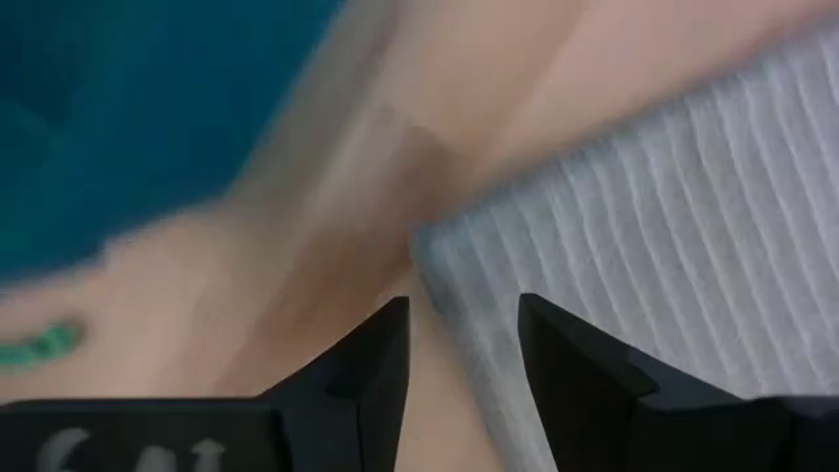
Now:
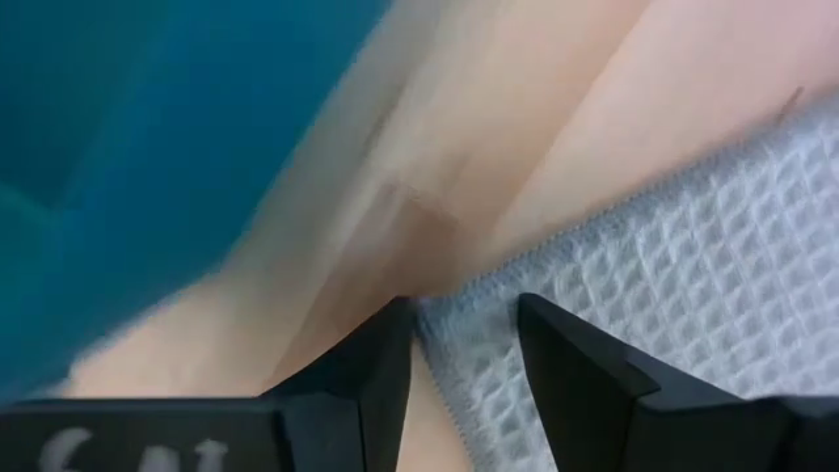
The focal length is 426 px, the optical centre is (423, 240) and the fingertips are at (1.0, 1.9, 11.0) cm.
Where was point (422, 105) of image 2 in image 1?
[415, 42]
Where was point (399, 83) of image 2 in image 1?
[392, 22]
